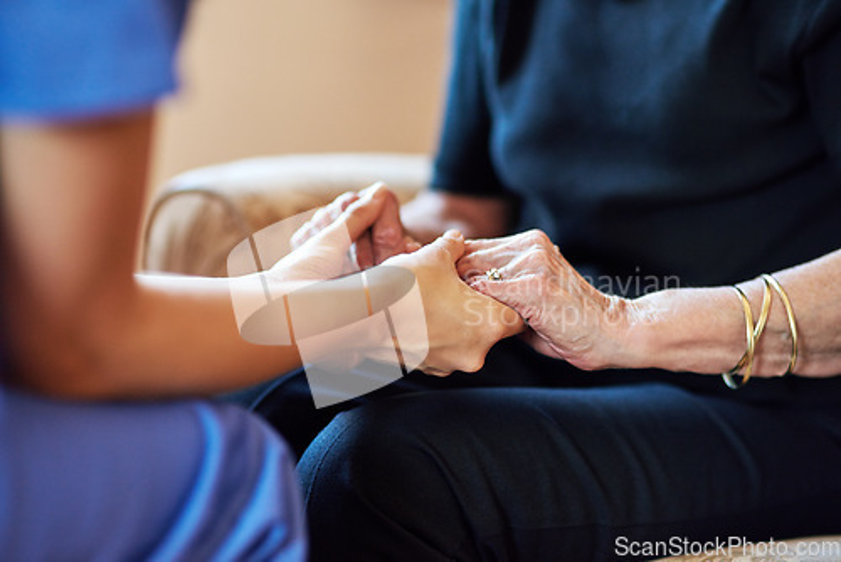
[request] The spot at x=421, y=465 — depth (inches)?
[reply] 31.5
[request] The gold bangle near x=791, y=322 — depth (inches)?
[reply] 33.0
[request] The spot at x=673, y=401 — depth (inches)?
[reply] 35.4
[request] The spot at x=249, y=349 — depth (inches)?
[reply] 28.0
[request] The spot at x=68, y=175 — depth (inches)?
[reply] 23.5
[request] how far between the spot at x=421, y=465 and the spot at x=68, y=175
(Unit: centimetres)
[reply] 31.6
